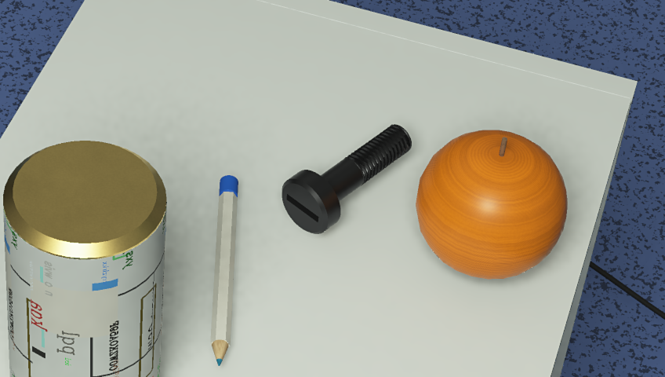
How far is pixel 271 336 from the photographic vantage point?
947 mm

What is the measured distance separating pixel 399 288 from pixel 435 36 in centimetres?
18.3

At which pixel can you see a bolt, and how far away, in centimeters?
[328,188], 97.6 centimeters

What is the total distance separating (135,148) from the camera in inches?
40.32

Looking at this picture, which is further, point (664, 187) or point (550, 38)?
point (550, 38)

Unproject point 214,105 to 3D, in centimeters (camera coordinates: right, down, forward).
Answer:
(-6.0, -4.2, 105.0)

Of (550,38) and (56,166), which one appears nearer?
(56,166)

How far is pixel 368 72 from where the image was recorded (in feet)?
3.537

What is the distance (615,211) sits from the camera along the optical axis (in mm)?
1472

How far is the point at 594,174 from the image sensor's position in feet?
3.409

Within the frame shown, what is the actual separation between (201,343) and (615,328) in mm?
520

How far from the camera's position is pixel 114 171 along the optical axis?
2.759 ft

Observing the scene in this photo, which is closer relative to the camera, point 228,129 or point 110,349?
point 110,349

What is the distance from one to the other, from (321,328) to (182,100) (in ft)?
0.539

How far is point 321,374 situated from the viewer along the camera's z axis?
0.933m

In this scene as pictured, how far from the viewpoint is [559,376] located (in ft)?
4.086

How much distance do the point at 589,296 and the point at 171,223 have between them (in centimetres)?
49.6

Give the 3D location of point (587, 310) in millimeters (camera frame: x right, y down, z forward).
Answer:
(174, 83, 1403)
